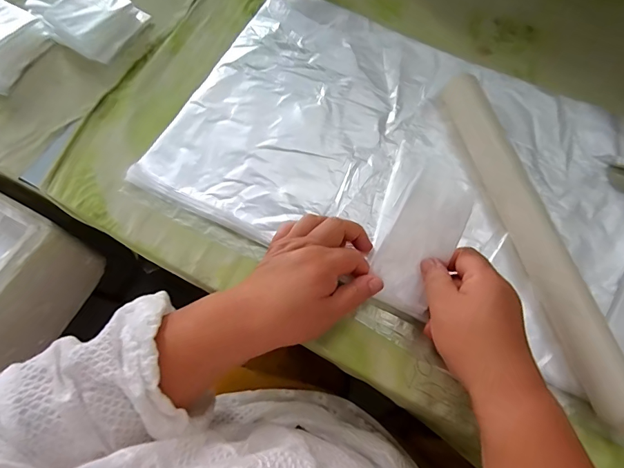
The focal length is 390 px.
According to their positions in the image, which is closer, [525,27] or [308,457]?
[308,457]

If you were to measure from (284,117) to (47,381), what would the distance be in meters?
0.34

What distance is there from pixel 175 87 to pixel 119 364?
343mm

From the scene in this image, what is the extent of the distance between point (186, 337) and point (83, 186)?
0.25m

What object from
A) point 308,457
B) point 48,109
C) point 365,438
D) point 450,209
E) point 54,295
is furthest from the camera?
point 54,295

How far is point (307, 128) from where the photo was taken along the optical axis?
0.45 metres

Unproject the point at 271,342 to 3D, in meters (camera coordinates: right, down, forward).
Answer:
(-0.034, 0.092, 0.325)

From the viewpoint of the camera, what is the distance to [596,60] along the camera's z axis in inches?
18.79

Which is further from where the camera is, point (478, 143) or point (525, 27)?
point (525, 27)

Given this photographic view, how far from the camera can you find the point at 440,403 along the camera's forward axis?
347mm

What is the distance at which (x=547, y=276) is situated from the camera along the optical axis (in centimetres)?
35.5

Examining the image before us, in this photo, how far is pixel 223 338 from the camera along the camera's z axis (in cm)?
30.6

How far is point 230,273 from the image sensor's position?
1.295ft

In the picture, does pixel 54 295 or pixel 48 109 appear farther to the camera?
pixel 54 295

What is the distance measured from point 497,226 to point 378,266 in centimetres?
14.1

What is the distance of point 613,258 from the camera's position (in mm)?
378

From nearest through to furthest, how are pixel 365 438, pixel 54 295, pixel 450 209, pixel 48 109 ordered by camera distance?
pixel 450 209, pixel 365 438, pixel 48 109, pixel 54 295

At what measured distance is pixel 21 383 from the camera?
0.904 ft

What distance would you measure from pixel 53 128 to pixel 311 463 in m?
0.46

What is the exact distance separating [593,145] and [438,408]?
33.2 cm

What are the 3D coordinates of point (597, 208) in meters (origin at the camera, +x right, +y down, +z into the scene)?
(0.300, -0.027, 0.402)

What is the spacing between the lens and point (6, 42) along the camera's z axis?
1.527 feet

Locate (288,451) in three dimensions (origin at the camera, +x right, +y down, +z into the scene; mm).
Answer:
(-17, 158, 280)
